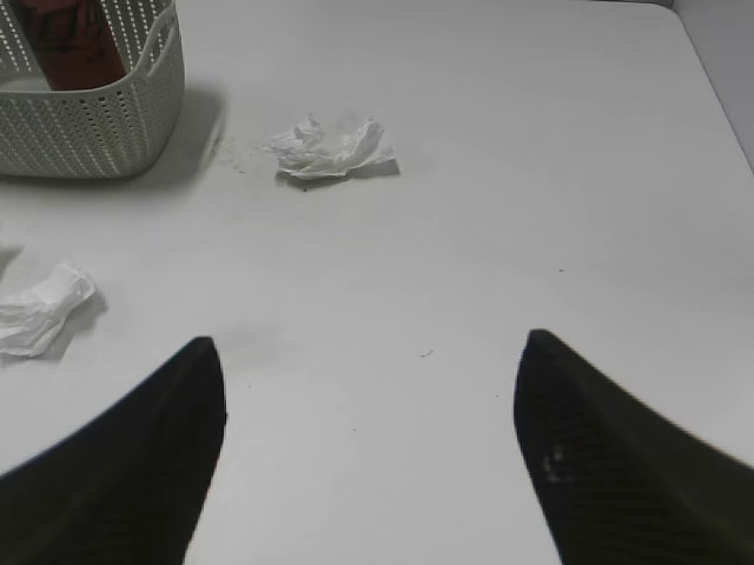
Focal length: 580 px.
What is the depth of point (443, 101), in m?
0.52
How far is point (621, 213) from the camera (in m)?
0.44
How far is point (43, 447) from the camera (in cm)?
32.6
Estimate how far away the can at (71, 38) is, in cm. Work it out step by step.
True size ≈ 5.0 cm
Opposite edges: (35, 53), (106, 24)
Size in pixels = √((106 − 35)² + (53 − 24)²) = 77 px
Distance = focal length × true size / size in pixels = 580 × 5.0 / 77 = 37.7 cm
